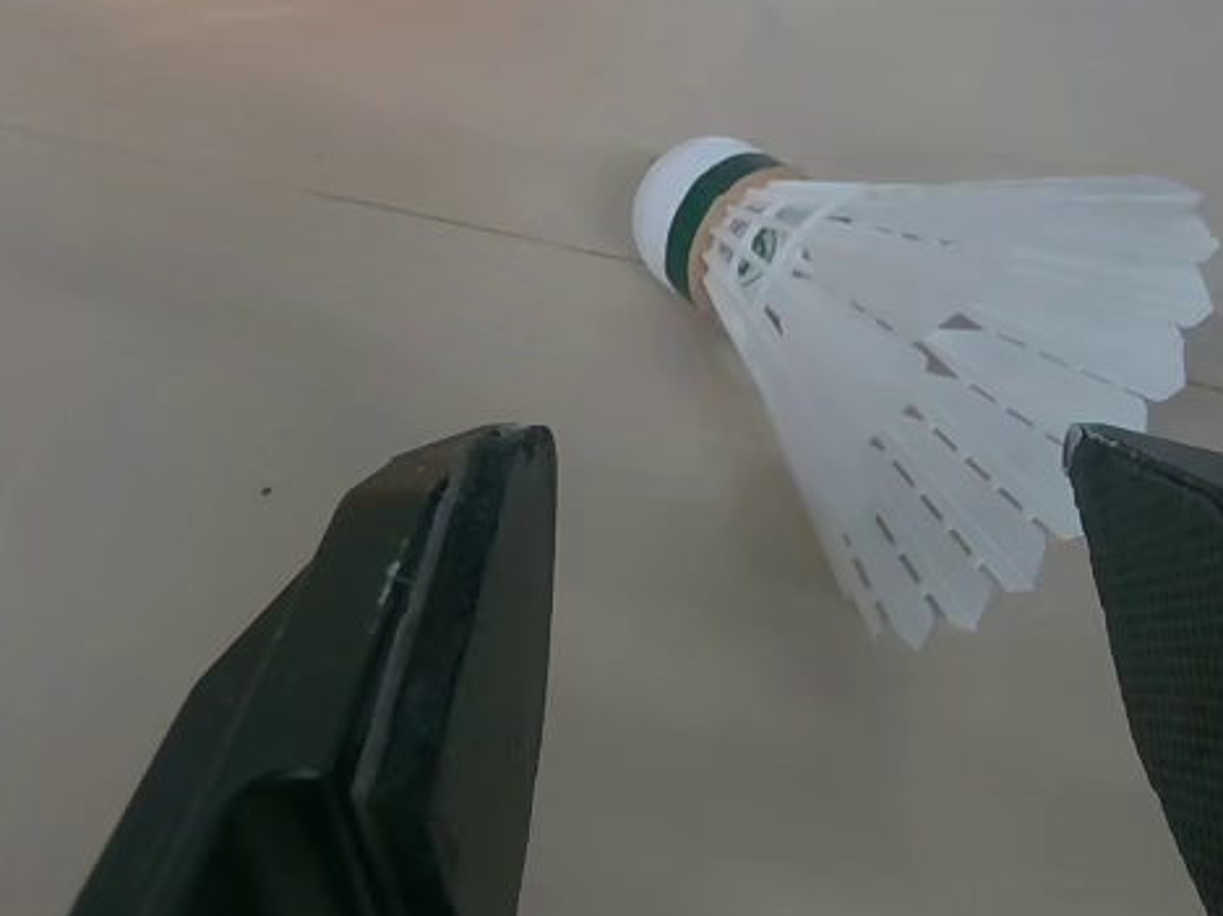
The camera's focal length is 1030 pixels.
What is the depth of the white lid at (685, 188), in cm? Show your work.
Actual span ≈ 2.1 cm
Opposite edges: (641, 255), (721, 136)
Apparent span = √((721 - 641)² + (255 - 136)²) = 143 px
Distance from the camera = focal length · actual span / apparent span = 1030 · 2.1 / 143 = 15.1 cm
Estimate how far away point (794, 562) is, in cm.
11.7
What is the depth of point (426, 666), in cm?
6.2
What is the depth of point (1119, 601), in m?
0.091
